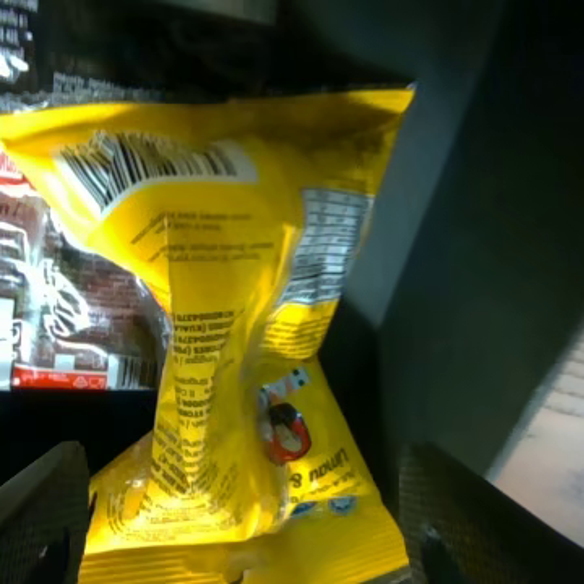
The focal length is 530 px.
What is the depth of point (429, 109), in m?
0.163
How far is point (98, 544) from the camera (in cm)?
14.0
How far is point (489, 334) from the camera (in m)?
0.139
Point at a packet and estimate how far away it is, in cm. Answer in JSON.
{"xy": [213, 195], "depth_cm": 11.8}
